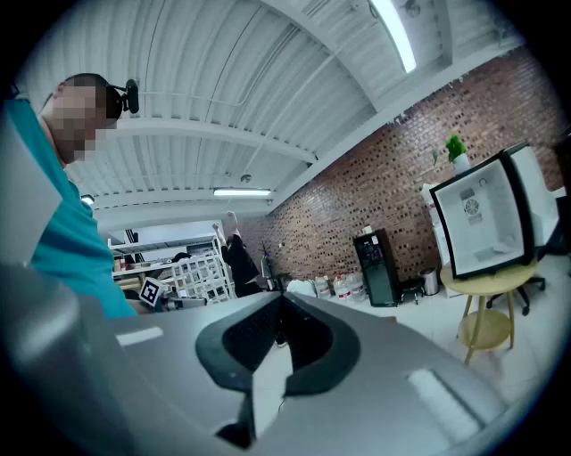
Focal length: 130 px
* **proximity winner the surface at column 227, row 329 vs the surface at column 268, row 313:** The surface at column 227, row 329
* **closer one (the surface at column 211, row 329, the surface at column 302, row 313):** The surface at column 211, row 329
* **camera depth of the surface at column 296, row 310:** 8.0 cm
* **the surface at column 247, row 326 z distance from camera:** 6.4 cm
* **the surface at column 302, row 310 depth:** 7.4 cm
